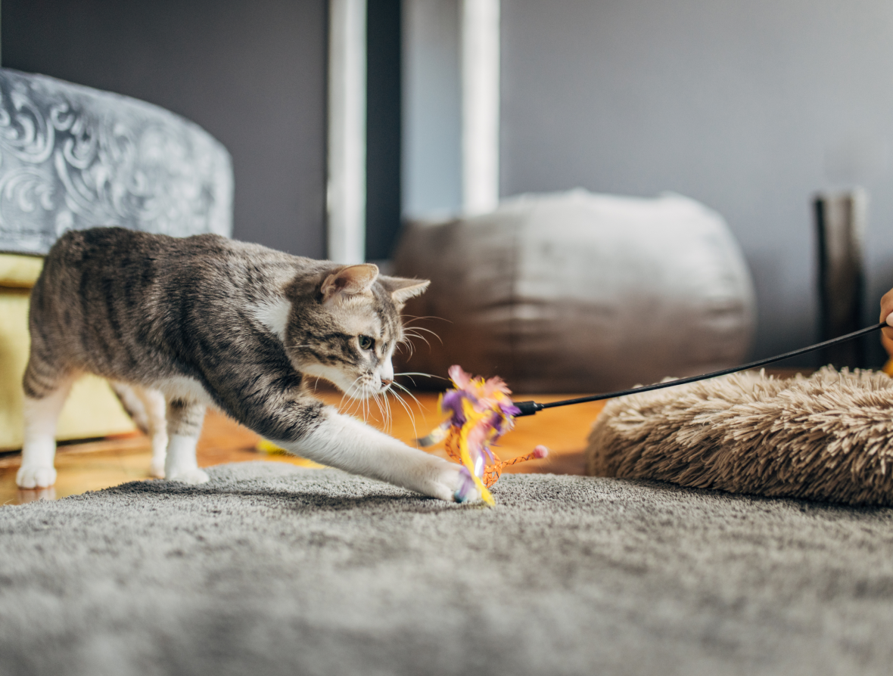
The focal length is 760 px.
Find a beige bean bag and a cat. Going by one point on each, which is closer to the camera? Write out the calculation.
Beige bean bag: pixel (580, 292), depth ≈ 163.2 cm
Cat: pixel (219, 348), depth ≈ 76.1 cm
Depths: 76.1 < 163.2
Closer to the camera: cat
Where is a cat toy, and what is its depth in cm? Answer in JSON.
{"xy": [499, 415], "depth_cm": 67.5}
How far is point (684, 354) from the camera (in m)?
1.658
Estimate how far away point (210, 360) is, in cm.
76.5
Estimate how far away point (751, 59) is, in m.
2.068
